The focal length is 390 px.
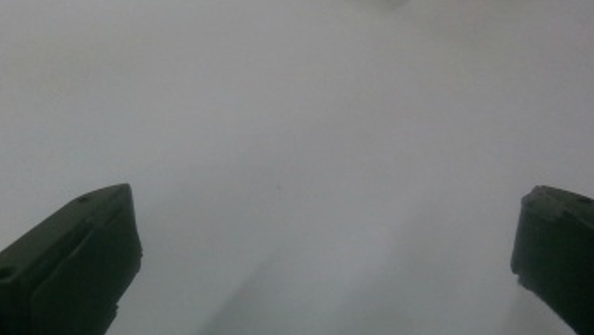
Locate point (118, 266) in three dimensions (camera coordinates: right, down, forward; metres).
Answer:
(-0.038, 0.021, 0.081)

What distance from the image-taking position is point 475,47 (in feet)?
0.695

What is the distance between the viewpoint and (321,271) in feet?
0.446

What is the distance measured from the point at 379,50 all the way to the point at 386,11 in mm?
41

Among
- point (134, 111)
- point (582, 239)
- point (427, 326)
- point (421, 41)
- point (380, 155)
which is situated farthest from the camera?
point (421, 41)

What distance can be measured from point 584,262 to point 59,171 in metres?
0.188

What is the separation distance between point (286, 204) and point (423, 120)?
7.6cm

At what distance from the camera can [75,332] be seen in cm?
6.7

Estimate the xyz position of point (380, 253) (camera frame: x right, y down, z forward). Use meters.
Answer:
(0.030, 0.031, 0.139)

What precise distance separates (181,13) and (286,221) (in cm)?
17.4

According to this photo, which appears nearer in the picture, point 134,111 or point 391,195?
point 391,195

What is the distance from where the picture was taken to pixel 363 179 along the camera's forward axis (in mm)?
160

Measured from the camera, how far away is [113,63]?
22.0 centimetres

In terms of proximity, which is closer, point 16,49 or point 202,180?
point 202,180

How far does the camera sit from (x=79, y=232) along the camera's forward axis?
7.1cm

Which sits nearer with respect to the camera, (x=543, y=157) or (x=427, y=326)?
(x=427, y=326)

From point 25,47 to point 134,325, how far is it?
205 millimetres

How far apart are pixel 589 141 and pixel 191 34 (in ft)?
0.693

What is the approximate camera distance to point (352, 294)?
0.130m

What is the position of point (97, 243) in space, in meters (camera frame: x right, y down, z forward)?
(-0.039, 0.015, 0.074)

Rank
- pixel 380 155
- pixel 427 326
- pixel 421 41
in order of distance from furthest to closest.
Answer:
pixel 421 41
pixel 380 155
pixel 427 326

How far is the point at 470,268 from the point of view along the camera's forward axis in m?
0.134

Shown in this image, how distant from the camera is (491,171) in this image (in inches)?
6.26
